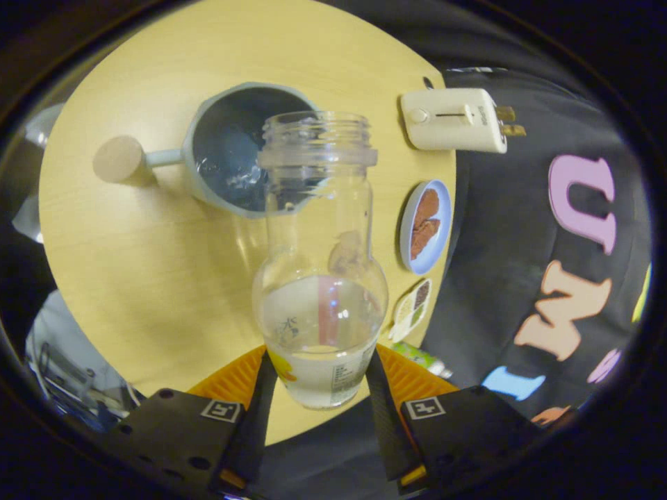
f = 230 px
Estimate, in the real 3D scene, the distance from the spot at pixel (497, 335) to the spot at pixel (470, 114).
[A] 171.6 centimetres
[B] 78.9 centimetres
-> B
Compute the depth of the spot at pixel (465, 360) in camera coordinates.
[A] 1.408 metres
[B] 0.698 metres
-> B
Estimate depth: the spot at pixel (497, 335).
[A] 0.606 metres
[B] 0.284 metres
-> A
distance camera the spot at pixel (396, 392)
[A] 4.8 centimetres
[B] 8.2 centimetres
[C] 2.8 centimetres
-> B
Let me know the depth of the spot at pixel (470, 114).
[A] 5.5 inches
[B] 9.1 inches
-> B
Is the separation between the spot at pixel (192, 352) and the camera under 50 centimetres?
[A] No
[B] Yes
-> B
